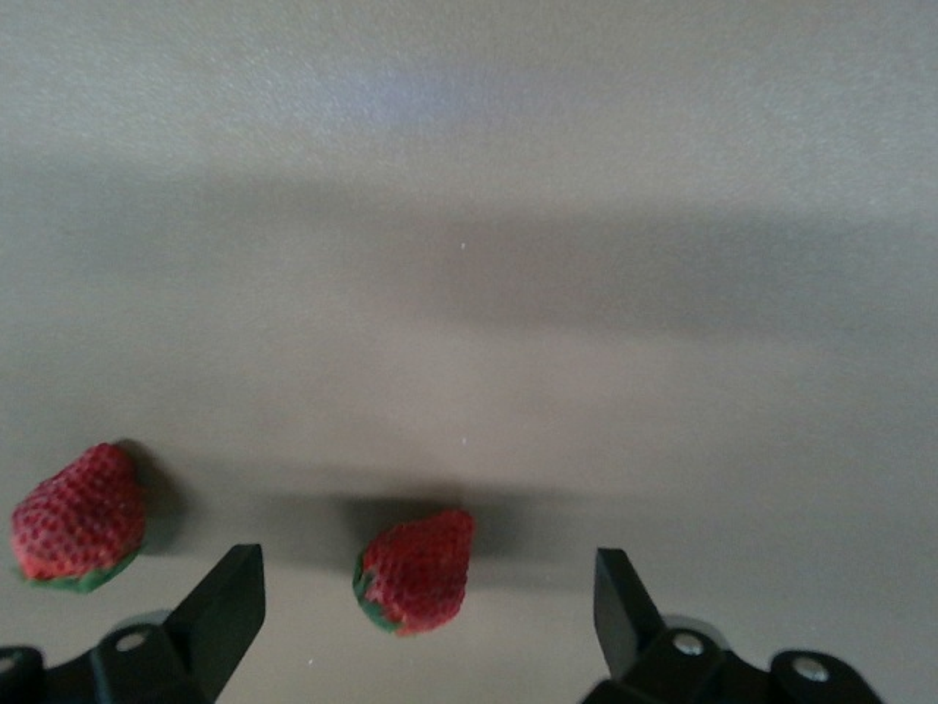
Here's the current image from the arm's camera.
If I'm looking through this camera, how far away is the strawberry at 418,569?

15.3 centimetres

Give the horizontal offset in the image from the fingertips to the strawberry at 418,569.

Left: 0.4 centimetres

